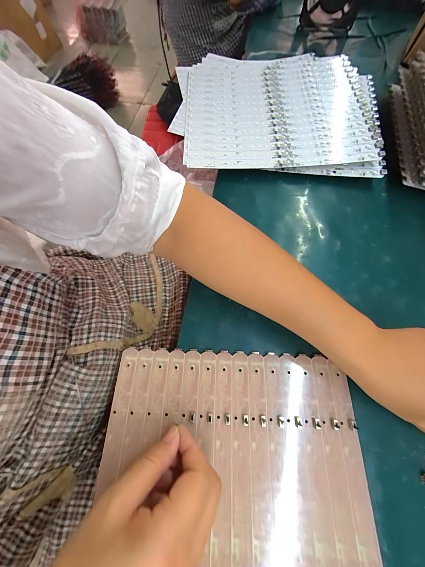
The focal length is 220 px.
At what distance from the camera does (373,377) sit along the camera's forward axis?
192mm

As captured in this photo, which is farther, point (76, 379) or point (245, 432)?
point (76, 379)

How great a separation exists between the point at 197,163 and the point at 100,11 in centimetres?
256.3

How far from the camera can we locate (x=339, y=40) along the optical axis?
1.635 feet

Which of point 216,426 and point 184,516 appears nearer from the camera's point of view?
point 184,516

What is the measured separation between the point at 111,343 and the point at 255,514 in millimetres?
219

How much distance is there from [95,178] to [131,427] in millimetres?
224

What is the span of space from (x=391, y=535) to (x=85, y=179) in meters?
0.378

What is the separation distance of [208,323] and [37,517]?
0.277 m

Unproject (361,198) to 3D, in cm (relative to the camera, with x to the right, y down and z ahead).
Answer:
(22.1, -12.8, 31.4)

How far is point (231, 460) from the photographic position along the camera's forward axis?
216 millimetres

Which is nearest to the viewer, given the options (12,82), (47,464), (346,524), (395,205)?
(12,82)

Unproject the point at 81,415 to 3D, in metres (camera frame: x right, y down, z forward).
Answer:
(-0.147, 0.144, 0.253)

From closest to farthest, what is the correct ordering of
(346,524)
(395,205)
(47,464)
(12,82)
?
(12,82) → (346,524) → (47,464) → (395,205)

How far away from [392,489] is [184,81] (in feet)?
2.063

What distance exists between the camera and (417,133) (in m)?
0.301

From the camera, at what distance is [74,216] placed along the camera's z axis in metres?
0.148

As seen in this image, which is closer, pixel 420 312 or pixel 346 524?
pixel 346 524

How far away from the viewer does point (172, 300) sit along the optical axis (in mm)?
353

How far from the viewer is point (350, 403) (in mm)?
232

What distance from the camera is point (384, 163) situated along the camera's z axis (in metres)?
0.310

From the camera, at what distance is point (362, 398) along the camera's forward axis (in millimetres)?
237

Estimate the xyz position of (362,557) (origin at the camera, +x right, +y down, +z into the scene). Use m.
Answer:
(0.122, 0.221, 0.200)
